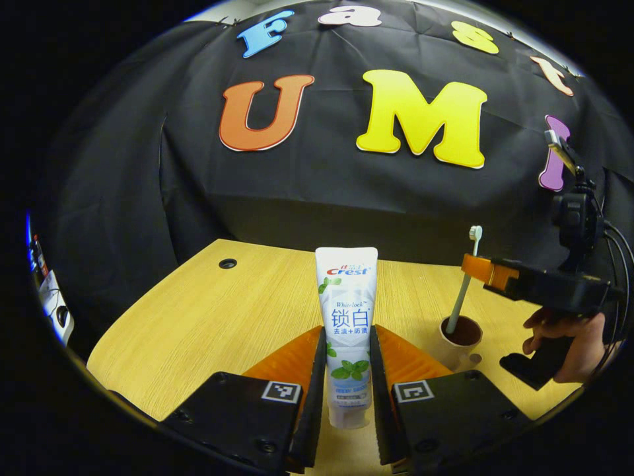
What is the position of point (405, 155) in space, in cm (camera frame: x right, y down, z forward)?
(20.9, -23.6, 44.5)

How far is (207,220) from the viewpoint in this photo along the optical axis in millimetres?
639

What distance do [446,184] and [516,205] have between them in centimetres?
24.5

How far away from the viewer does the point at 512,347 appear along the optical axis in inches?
8.38

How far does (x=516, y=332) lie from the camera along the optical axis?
24.3cm

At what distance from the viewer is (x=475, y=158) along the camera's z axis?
0.380 meters

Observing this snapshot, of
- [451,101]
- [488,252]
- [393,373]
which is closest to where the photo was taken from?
[393,373]

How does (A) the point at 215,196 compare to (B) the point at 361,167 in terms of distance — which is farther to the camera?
(A) the point at 215,196

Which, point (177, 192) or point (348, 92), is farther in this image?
point (177, 192)

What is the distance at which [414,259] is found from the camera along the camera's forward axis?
534mm

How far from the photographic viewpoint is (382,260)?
21.65 inches

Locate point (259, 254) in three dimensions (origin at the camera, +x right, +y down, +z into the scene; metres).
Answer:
(-0.163, 0.050, 0.570)

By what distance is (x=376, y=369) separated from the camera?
0.079 metres

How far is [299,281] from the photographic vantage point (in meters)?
0.468

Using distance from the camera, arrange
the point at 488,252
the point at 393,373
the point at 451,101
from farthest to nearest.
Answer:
1. the point at 488,252
2. the point at 451,101
3. the point at 393,373

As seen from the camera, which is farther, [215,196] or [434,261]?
[215,196]

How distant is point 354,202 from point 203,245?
0.543 meters

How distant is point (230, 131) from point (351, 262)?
606 millimetres

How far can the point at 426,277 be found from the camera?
0.467 metres

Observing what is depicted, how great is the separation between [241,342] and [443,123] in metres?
0.687

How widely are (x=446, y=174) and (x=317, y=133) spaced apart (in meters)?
0.348

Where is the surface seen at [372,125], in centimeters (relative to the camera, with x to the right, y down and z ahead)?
(12.7, -32.1, 44.1)

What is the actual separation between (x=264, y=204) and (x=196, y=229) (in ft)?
0.976
